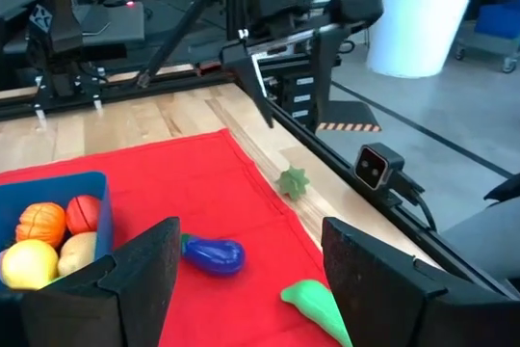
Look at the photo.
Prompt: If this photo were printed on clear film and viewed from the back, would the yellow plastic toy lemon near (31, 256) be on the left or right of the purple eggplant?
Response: right

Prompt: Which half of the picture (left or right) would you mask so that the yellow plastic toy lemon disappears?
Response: left

